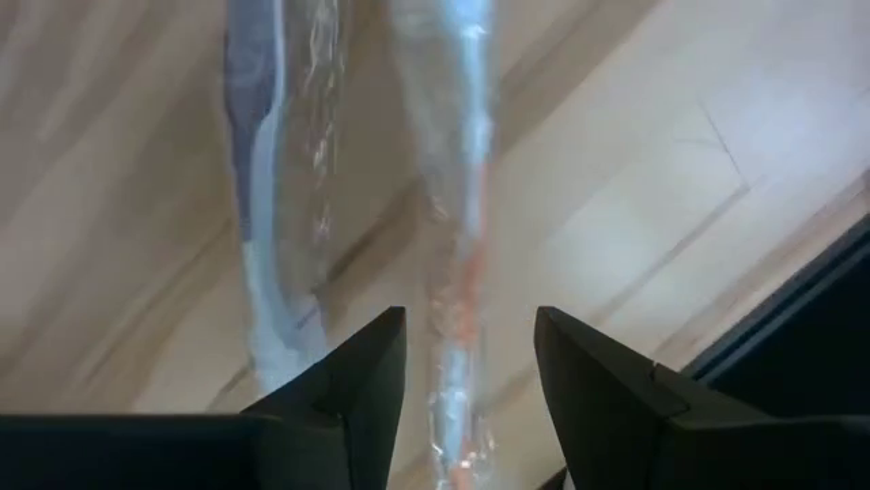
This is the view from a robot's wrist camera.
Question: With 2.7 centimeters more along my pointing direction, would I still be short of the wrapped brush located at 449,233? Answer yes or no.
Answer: no

